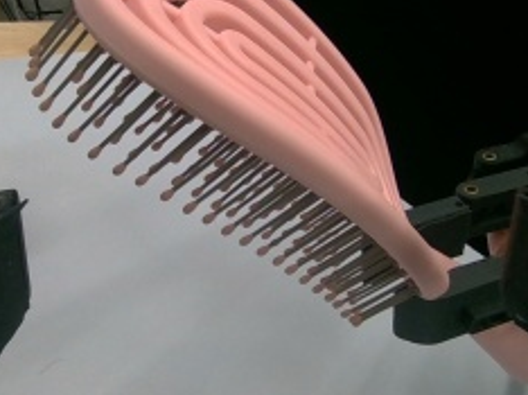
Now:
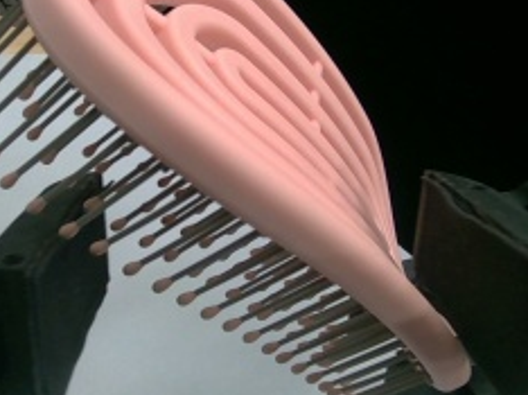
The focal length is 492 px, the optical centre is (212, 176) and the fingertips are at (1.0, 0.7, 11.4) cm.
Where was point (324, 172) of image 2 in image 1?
[320, 126]
